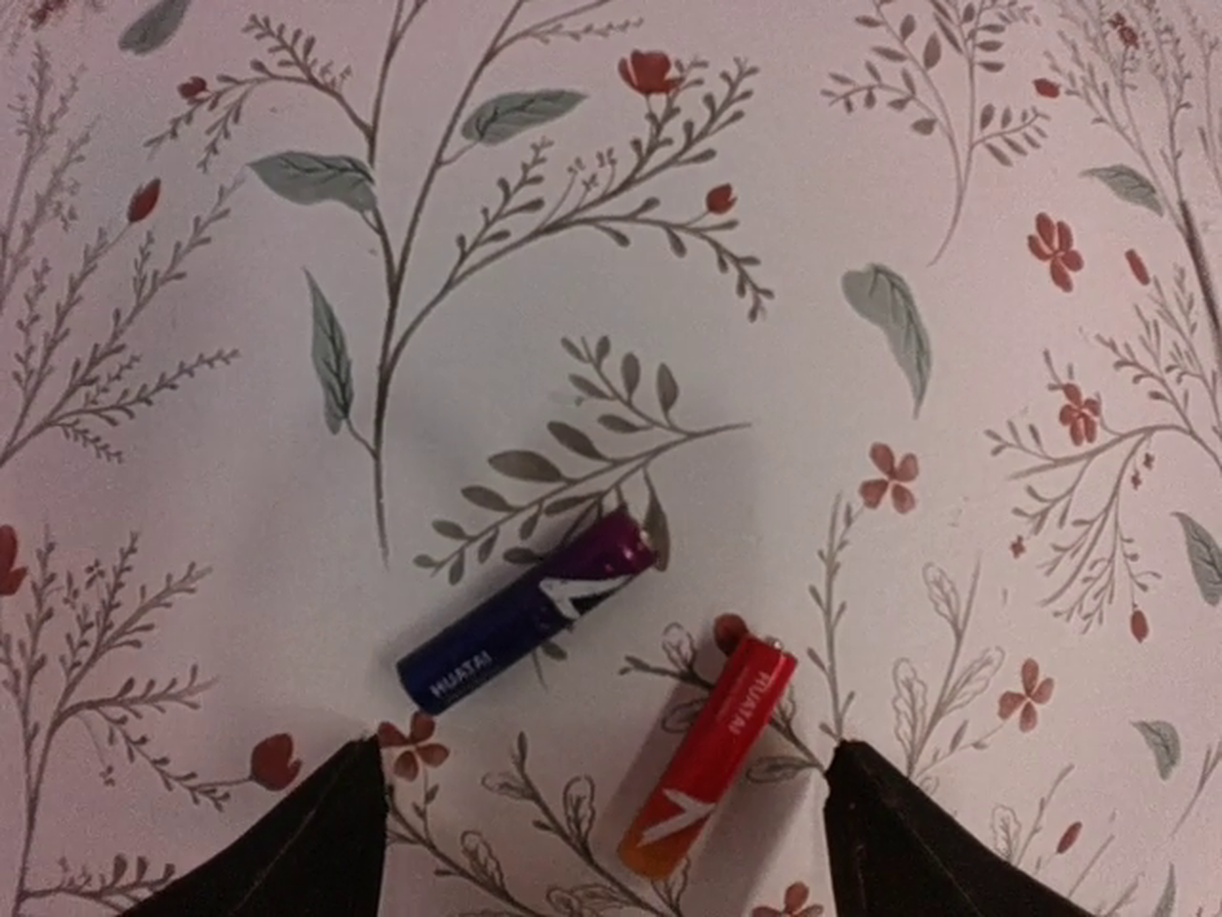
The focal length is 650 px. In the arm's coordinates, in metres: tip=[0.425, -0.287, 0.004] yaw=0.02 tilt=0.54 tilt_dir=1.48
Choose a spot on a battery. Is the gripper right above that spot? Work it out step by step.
Battery: pixel (711, 755)
Spot straight below the gripper: (605, 768)
Offset right in the picture: about 0.016 m
Offset up in the picture: about 0.005 m
Picture right, in the arm's axes = (cos(yaw), sin(yaw)) = (cos(0.02), sin(0.02)) = (1.000, 0.020)
Picture up, in the arm's axes = (-sin(yaw), cos(yaw)) = (-0.020, 1.000)
Move = offset right * picture right + offset up * picture up = 0.016 * (1.000, 0.020) + 0.005 * (-0.020, 1.000) = (0.016, 0.005) m
New position = tip + move = (0.425, -0.287) + (0.016, 0.005) = (0.441, -0.282) m
Length of the move = sqrt(0.016^2 + 0.005^2) = 0.017 m
Lined up (within 0.02 m)? 0.017 < 0.02, so yes
